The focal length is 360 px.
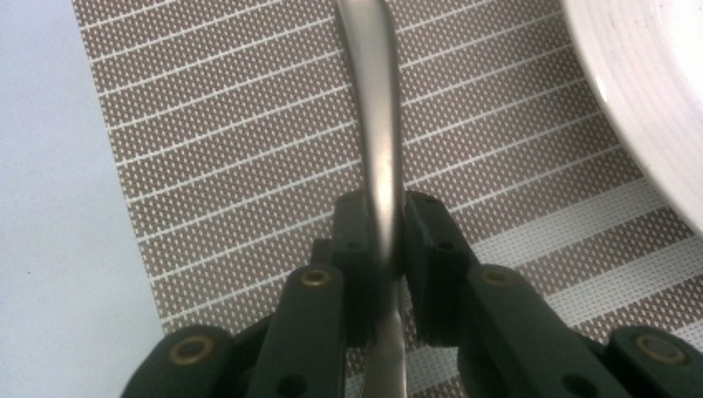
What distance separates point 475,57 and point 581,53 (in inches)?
1.60

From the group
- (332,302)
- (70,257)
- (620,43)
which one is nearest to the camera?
(332,302)

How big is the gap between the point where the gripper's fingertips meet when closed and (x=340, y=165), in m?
0.022

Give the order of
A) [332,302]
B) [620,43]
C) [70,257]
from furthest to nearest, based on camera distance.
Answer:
1. [70,257]
2. [620,43]
3. [332,302]

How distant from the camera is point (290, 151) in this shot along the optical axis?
0.115 metres

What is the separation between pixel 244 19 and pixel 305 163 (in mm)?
55

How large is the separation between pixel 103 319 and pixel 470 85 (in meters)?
0.136

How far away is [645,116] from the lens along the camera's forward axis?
3.29 inches

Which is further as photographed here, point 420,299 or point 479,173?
point 479,173

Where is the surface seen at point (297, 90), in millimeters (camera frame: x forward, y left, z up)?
(118, 18, 36)

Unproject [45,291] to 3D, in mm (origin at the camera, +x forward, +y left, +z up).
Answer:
(109, 94, -28)

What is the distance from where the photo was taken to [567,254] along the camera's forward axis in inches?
4.36

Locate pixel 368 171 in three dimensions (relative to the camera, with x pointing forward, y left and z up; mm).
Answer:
(101, -5, 8)

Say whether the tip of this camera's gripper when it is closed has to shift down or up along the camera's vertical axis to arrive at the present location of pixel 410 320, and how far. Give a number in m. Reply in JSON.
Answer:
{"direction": "down", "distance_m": 0.023}

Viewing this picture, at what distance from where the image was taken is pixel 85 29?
12.0cm

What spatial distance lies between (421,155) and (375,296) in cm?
4.6

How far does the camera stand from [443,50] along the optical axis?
4.75 inches

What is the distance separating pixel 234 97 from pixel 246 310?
6.8 cm

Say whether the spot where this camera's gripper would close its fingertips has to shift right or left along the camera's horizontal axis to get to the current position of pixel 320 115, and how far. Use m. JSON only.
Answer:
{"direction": "left", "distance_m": 0.020}

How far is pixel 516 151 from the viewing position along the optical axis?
11.6cm

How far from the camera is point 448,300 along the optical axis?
76 millimetres

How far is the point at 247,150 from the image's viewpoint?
0.115 m

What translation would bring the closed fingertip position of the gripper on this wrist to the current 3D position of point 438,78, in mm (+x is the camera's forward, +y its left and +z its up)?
(6, -19, 47)

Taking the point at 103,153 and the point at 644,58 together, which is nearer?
the point at 644,58

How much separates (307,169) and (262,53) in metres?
0.043

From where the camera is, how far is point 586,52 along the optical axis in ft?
0.275

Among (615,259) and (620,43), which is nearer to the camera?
(620,43)
